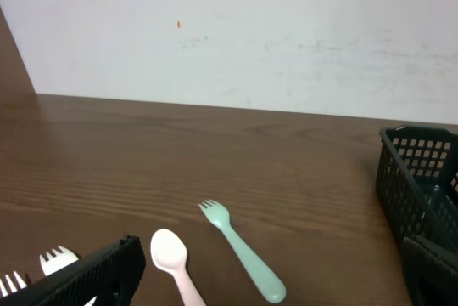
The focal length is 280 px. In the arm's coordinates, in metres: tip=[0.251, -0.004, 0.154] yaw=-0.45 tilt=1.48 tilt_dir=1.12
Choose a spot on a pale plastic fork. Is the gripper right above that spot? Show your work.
Pale plastic fork: pixel (269, 284)
Where the gripper would land: below the picture
Offset right in the picture ≈ 0.012 m
Offset up in the picture ≈ 0.092 m
Picture right, in the arm's axes = (cos(yaw), sin(yaw)) = (cos(-0.45), sin(-0.45)) = (0.900, -0.435)
Picture up, in the arm's axes = (-sin(yaw), cos(yaw)) = (0.435, 0.900)
Move = offset right * picture right + offset up * picture up = 0.012 * (0.900, -0.435) + 0.092 * (0.435, 0.900) = (0.051, 0.078) m
New position = tip + move = (0.251, -0.004) + (0.051, 0.078) = (0.302, 0.074) m
Length of the move = sqrt(0.051^2 + 0.078^2) = 0.093 m
Lined up (within 0.02 m)? 0.093 >= 0.02, so no
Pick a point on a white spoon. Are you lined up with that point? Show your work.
White spoon: pixel (169, 251)
Where the gripper would land: below the picture
Offset right in the picture ≈ -0.090 m
Offset up in the picture ≈ 0.122 m
Picture right, in the arm's axes = (cos(yaw), sin(yaw)) = (cos(-0.45), sin(-0.45)) = (0.900, -0.435)
Picture up, in the arm's axes = (-sin(yaw), cos(yaw)) = (0.435, 0.900)
Move = offset right * picture right + offset up * picture up = -0.090 * (0.900, -0.435) + 0.122 * (0.435, 0.900) = (-0.028, 0.149) m
New position = tip + move = (0.251, -0.004) + (-0.028, 0.149) = (0.223, 0.145) m
Length of the move = sqrt((-0.028)^2 + 0.149^2) = 0.152 m
Lined up (within 0.02 m)? 0.152 >= 0.02, so no
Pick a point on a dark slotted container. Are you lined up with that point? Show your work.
Dark slotted container: pixel (457, 201)
Where the gripper would land: below the picture
Offset right in the picture ≈ 0.263 m
Offset up in the picture ≈ 0.216 m
Picture right, in the arm's axes = (cos(yaw), sin(yaw)) = (cos(-0.45), sin(-0.45)) = (0.900, -0.435)
Picture up, in the arm's axes = (-sin(yaw), cos(yaw)) = (0.435, 0.900)
Move = offset right * picture right + offset up * picture up = 0.263 * (0.900, -0.435) + 0.216 * (0.435, 0.900) = (0.331, 0.080) m
New position = tip + move = (0.251, -0.004) + (0.331, 0.080) = (0.582, 0.076) m
Length of the move = sqrt(0.331^2 + 0.080^2) = 0.341 m
Lined up (within 0.02 m)? 0.341 >= 0.02, so no
